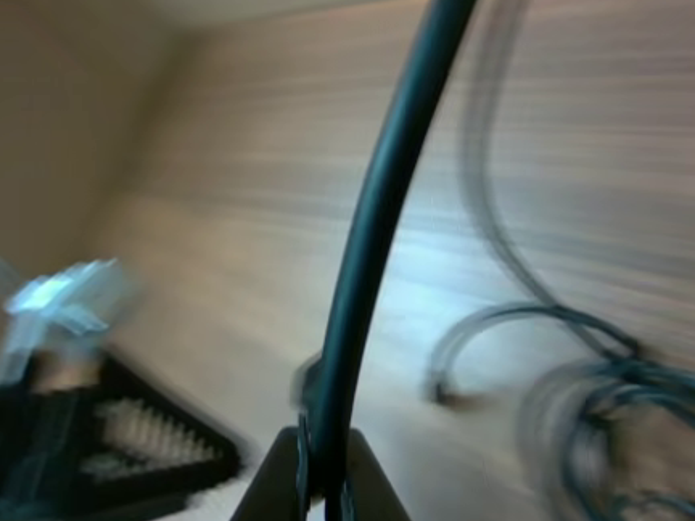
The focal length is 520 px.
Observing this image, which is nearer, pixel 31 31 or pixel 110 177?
pixel 31 31

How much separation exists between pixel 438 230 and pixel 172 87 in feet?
1.852

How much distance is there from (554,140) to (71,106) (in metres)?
0.675

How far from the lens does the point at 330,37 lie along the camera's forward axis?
0.597 metres

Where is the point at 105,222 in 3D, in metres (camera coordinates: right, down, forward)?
(-0.374, -0.058, 0.785)

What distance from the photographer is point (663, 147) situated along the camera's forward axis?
0.345 meters

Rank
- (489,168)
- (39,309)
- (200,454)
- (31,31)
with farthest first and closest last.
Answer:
(31,31)
(489,168)
(39,309)
(200,454)

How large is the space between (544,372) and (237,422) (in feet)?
0.934

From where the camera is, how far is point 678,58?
35.9 centimetres

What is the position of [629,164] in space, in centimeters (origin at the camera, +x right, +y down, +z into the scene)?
(18.8, -6.4, 35.4)

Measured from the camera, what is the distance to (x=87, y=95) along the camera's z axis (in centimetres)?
75.7

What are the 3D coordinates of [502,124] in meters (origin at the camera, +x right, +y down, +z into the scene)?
(0.124, -0.109, 0.424)

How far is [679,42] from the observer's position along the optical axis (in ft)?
1.186

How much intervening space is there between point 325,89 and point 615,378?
16.00 inches

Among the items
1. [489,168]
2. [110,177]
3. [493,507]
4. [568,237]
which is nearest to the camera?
[493,507]

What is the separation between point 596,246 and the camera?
1.146ft

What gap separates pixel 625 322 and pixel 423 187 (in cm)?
19.0

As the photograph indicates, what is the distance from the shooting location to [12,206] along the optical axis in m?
0.718

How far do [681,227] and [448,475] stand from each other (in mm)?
216

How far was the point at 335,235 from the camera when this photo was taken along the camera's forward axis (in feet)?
1.610

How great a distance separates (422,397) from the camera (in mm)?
386

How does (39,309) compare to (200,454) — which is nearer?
(200,454)

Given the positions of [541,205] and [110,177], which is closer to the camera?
[541,205]
